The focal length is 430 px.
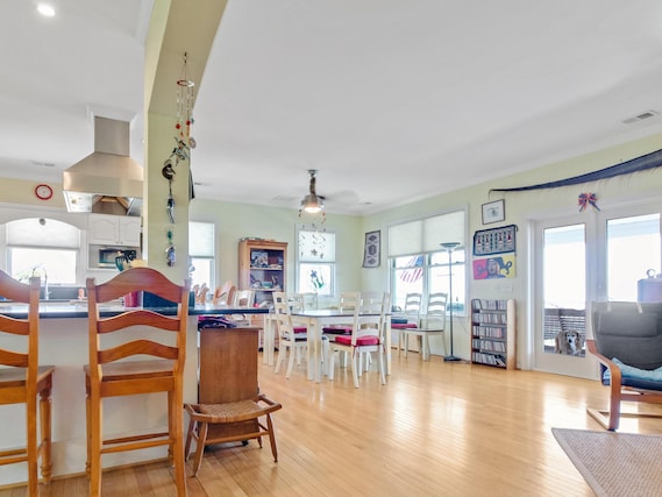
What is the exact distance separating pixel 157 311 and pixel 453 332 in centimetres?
527

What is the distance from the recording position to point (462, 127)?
4.43 meters

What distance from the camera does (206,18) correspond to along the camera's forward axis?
2164 mm

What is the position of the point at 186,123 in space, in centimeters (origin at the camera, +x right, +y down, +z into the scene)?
(-95, -82, 280)

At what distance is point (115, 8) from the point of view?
255 cm

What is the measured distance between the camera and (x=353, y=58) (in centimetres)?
309

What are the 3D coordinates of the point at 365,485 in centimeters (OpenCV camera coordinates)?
(18, 125, 225)

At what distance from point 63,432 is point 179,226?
1.32 metres

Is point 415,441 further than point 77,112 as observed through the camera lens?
No

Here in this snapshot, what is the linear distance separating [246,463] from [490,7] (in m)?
3.05

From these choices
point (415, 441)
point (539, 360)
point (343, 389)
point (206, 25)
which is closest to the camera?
point (206, 25)

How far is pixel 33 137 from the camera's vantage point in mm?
4778

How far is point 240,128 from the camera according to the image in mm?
4469

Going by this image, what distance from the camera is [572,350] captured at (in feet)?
17.2

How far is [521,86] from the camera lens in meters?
3.50

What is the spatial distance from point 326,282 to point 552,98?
5845 mm

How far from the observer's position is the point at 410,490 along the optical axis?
220cm

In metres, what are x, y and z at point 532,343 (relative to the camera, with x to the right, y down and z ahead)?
(2.66, 1.26, 5.66)

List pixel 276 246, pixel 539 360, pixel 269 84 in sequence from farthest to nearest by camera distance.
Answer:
pixel 276 246
pixel 539 360
pixel 269 84

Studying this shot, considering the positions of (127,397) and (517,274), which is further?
(517,274)

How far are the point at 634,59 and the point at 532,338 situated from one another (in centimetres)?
363

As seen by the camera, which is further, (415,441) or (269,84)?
(269,84)

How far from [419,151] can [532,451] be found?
3543 millimetres
